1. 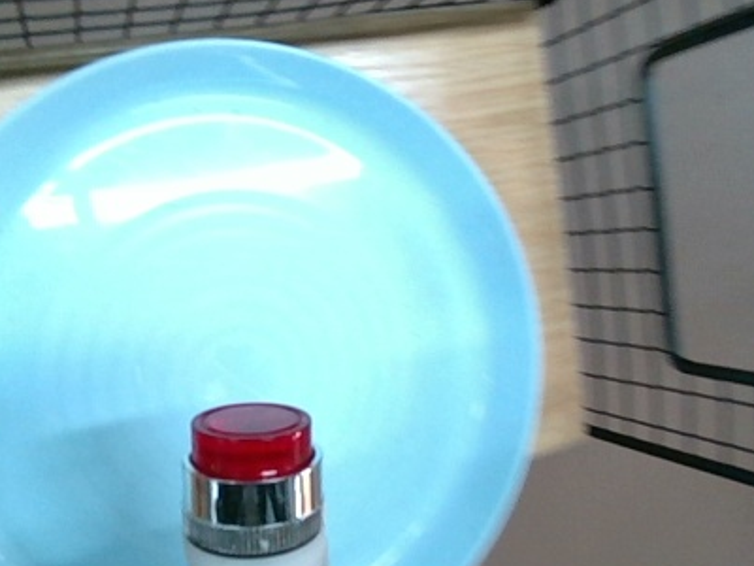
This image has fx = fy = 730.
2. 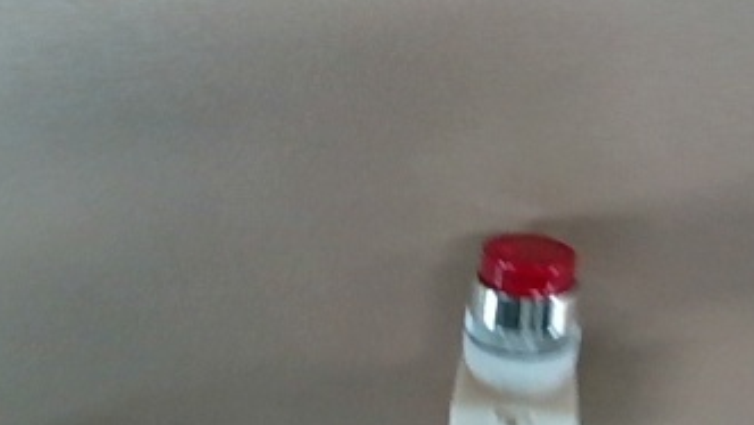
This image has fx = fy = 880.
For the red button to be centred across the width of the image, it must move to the left.
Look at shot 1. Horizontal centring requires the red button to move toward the right.
